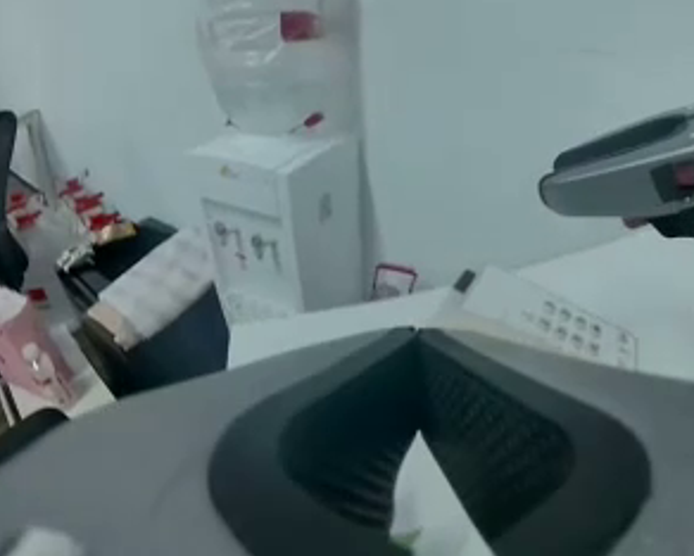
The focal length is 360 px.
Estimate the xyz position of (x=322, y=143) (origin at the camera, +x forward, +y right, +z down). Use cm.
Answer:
(73.6, -6.0, -28.3)

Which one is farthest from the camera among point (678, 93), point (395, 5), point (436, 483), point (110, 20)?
point (110, 20)

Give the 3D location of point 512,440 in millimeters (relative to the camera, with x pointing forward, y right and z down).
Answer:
(78, 35, 39)

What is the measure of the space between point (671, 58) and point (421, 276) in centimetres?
78.9

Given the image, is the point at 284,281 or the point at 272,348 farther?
the point at 284,281

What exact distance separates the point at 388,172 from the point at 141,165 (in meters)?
1.143

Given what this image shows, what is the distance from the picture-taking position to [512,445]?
78 mm

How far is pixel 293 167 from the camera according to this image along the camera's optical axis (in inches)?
25.77

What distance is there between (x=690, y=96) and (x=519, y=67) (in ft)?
1.169

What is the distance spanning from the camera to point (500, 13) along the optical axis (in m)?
0.513

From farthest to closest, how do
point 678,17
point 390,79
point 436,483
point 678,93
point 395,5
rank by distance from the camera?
point 390,79 > point 395,5 > point 678,93 > point 678,17 > point 436,483

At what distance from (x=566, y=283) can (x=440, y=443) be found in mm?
441

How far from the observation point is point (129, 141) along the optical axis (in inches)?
54.36

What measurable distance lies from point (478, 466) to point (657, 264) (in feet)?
1.854

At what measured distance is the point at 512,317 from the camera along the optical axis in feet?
1.147

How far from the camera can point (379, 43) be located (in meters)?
0.667

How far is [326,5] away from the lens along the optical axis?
2.015ft

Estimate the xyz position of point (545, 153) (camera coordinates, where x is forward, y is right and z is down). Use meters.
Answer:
(0.638, 0.412, -0.240)

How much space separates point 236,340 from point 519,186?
2.064 ft

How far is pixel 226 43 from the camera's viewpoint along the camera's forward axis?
566mm

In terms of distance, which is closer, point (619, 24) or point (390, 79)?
point (619, 24)

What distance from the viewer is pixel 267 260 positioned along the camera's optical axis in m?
0.809

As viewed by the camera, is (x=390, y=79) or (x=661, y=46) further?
(x=390, y=79)
